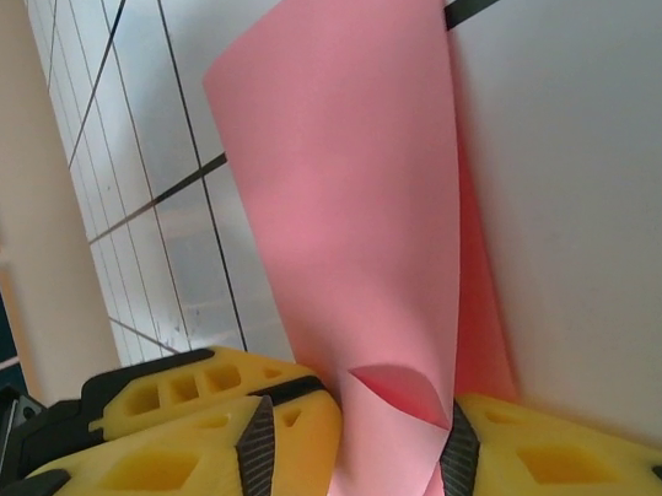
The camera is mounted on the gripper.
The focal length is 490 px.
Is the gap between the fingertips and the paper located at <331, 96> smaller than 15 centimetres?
Yes.
